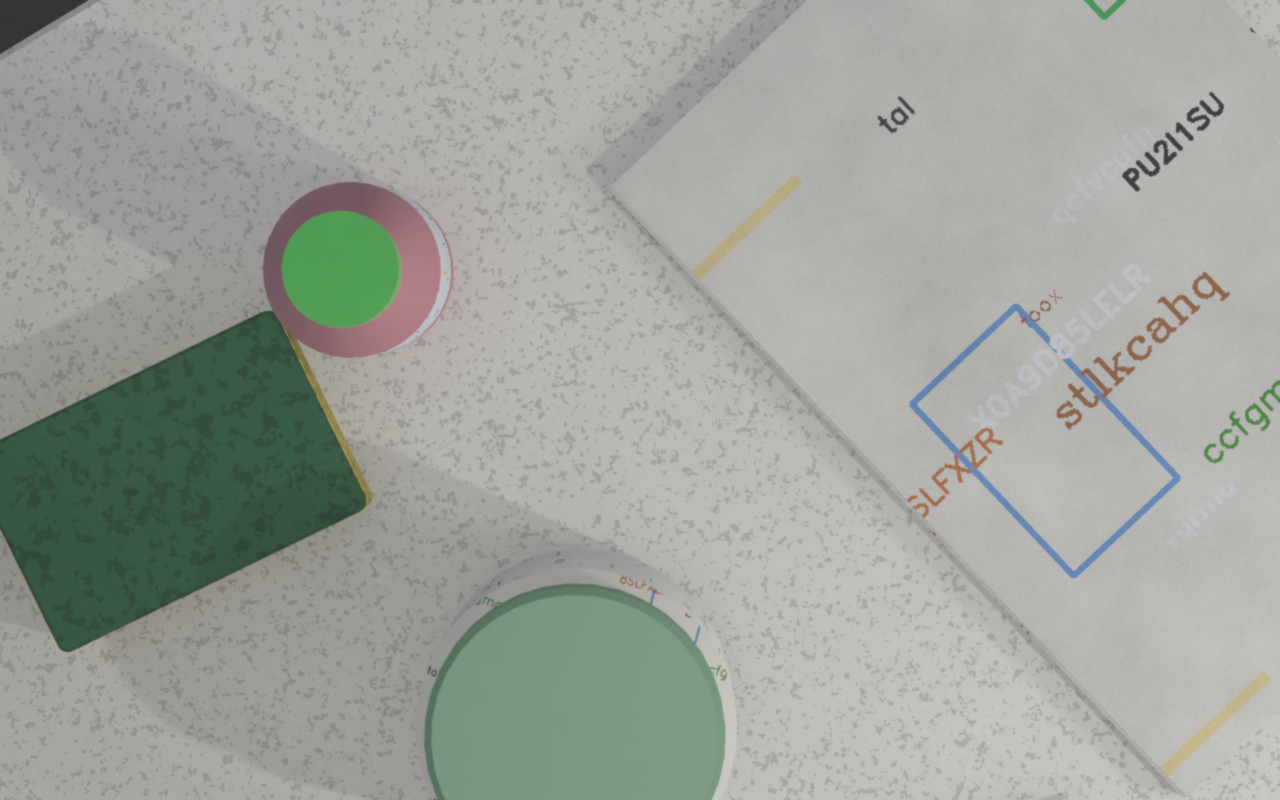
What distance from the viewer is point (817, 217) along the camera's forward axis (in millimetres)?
1010

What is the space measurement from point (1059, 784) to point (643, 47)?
0.242 meters

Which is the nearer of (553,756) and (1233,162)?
(553,756)

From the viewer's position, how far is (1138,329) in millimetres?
1011

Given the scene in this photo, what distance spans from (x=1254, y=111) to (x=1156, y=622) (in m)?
0.147

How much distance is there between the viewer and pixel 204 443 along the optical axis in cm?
99.4

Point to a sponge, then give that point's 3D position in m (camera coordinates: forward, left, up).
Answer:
[174,480], at (0.995, 0.130, -0.022)

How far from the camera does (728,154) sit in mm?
1009

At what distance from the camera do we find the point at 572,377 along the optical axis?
1.021 metres

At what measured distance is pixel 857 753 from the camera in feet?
3.360

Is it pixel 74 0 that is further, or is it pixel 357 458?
pixel 74 0

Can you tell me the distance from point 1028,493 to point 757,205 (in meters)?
0.112

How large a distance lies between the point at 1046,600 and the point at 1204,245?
110 mm

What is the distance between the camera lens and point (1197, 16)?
39.67 inches

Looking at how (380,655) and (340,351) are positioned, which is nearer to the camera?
(340,351)

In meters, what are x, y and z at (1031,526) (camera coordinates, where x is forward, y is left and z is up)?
(1.012, -0.111, -0.036)

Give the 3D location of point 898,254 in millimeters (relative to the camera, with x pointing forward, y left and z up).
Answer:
(1010, -73, 41)

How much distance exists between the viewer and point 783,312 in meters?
1.011
